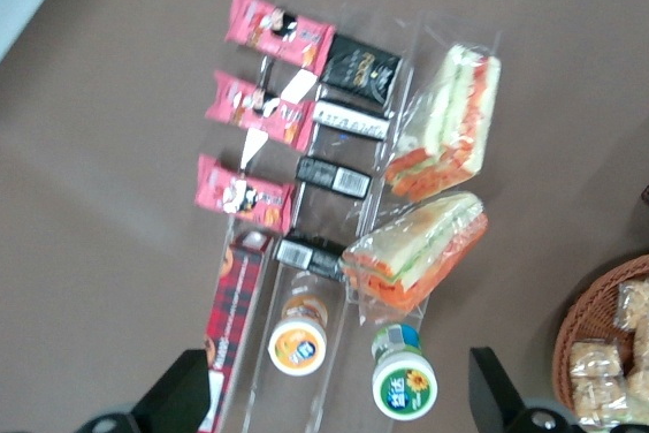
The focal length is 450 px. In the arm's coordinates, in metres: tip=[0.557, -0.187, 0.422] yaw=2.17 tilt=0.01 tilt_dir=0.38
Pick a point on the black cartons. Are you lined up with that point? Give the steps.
Black cartons: pixel (359, 70)
Going straight down, the gripper lands at: (365, 195)
Error right in the picture ≈ 0.000 m
Error up in the picture ≈ 0.140 m
Picture right, in the arm's axes = (cos(yaw), sin(yaw)) = (cos(2.17), sin(2.17)) = (-0.564, 0.826)
Picture up, in the arm's axes = (-sin(yaw), cos(yaw)) = (-0.826, -0.564)
Move = error right × picture right + error up × picture up = 0.000 × (-0.564, 0.826) + 0.140 × (-0.826, -0.564) = (-0.116, -0.079) m
New position = tip + move = (0.557, -0.187) + (-0.116, -0.079) = (0.441, -0.266) m
Distance to move = √((-0.116)² + (-0.079)²) = 0.140 m
Lined up (within 0.02 m)? 0.140 ≥ 0.02, so no
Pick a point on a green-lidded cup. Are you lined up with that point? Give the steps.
Green-lidded cup: pixel (404, 386)
Going straight down, the gripper lands at: (365, 195)
Error right in the picture ≈ 0.033 m
Error up in the picture ≈ -0.134 m
Picture right, in the arm's axes = (cos(yaw), sin(yaw)) = (cos(2.17), sin(2.17)) = (-0.564, 0.826)
Picture up, in the arm's axes = (-sin(yaw), cos(yaw)) = (-0.826, -0.564)
Move = error right × picture right + error up × picture up = 0.033 × (-0.564, 0.826) + (-0.134) × (-0.826, -0.564) = (0.092, 0.103) m
New position = tip + move = (0.557, -0.187) + (0.092, 0.103) = (0.649, -0.084) m
Distance to move = √(0.092² + 0.103²) = 0.138 m
Lined up (within 0.02 m)? 0.138 ≥ 0.02, so no
